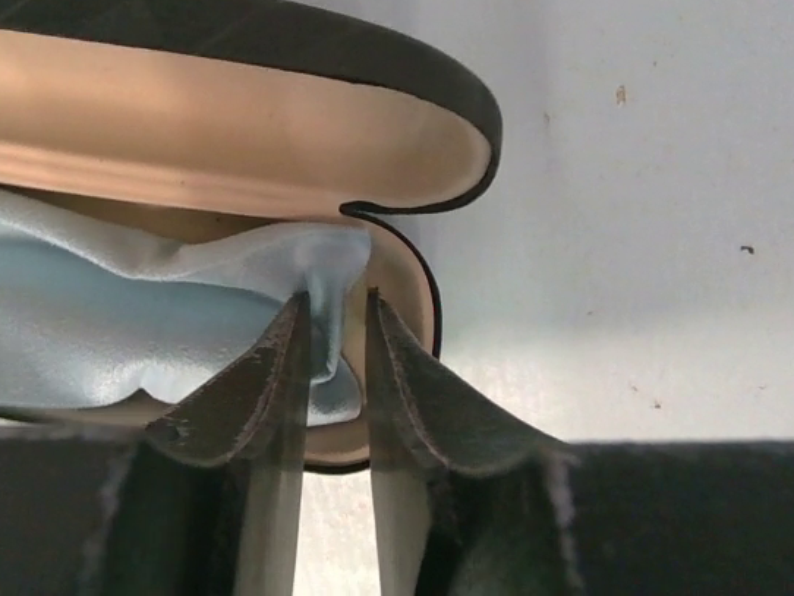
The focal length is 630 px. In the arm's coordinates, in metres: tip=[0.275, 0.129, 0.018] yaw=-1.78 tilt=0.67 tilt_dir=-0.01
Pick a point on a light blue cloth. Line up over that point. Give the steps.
Light blue cloth: pixel (10, 303)
Going straight down, the gripper lands at: (337, 316)
Error right in the picture ≈ -0.077 m
Error up in the picture ≈ 0.002 m
Picture right, in the arm's axes = (cos(yaw), sin(yaw)) = (cos(-1.78), sin(-1.78)) = (-0.208, -0.978)
Picture up, in the arm's axes = (-sin(yaw), cos(yaw)) = (0.978, -0.208)
Move = error right * picture right + error up * picture up = -0.077 * (-0.208, -0.978) + 0.002 * (0.978, -0.208) = (0.018, 0.075) m
New position = tip + move = (0.275, 0.129) + (0.018, 0.075) = (0.293, 0.204) m
Distance to move = sqrt(0.018^2 + 0.075^2) = 0.077 m
Lined up before moving (within 0.02 m)? 0.077 >= 0.02, so no
